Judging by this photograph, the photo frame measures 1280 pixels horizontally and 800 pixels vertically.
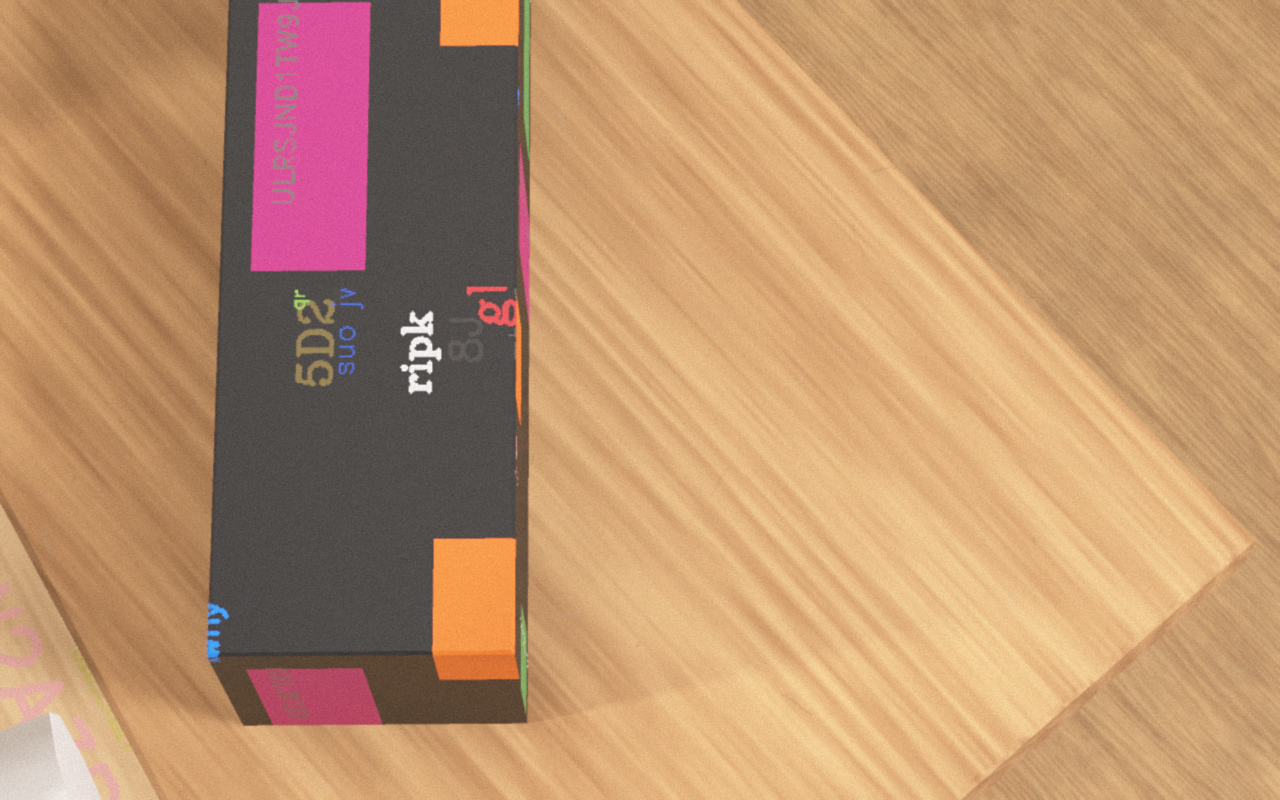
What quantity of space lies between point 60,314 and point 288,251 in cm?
9.8

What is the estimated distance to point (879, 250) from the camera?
913 mm

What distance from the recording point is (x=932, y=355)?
90.4 cm

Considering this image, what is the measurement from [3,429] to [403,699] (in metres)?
0.132

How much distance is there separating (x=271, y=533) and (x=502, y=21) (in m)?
0.137

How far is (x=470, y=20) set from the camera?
33.69 inches

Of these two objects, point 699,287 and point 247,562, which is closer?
point 247,562

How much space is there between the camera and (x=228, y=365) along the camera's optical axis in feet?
2.722

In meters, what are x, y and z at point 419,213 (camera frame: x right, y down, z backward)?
(-0.052, -0.044, -0.841)

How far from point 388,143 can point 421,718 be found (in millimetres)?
140

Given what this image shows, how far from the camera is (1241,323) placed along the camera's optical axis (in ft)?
6.068

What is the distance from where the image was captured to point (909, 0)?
75.13 inches

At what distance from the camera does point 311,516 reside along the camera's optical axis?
2.684 feet

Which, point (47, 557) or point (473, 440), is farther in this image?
point (47, 557)

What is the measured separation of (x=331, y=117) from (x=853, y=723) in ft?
0.638

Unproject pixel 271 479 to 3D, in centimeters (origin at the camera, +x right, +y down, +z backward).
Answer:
(-8.5, 1.8, -82.1)

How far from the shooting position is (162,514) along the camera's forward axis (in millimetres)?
893

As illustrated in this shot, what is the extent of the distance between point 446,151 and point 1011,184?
1059 millimetres

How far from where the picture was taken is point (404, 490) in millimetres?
820

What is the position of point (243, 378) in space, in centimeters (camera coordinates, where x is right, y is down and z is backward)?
(-9.2, -0.5, -82.8)
